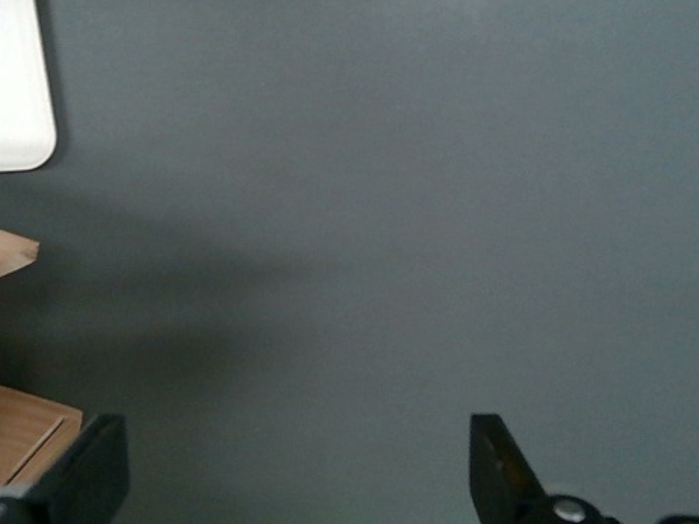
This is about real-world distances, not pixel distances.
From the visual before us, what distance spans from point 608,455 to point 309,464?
0.337 m

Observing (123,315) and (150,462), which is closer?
(123,315)

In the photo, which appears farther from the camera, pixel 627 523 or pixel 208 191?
pixel 627 523

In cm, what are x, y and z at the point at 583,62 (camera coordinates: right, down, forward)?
(22.4, -19.1, 55.2)

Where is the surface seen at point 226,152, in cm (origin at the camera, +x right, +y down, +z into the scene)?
(-12.1, -10.8, 56.1)

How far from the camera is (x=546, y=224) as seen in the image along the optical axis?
59.7cm

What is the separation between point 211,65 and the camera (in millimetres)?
537

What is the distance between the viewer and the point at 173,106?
1.795 feet

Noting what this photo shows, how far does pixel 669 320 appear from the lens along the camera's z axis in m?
0.633

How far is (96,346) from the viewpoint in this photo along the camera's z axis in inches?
24.16

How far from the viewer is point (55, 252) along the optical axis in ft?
1.912

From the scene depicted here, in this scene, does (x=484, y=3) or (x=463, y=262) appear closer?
(x=484, y=3)

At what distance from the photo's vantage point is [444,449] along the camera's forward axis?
0.666 m

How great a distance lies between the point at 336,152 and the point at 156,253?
21.0cm

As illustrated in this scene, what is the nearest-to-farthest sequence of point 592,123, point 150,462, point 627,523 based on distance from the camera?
point 592,123
point 150,462
point 627,523

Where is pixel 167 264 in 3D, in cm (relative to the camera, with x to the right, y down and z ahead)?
(-18.7, 0.2, 59.2)

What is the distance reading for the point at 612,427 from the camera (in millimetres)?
667

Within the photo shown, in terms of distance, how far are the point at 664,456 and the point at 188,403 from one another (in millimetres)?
537

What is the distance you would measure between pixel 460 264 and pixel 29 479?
45.4 centimetres

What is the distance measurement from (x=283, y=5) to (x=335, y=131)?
0.126 meters

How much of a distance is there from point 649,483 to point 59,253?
0.698m

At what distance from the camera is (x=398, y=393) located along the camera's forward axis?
64.4 cm

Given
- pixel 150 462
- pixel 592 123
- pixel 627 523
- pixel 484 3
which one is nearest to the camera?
pixel 484 3
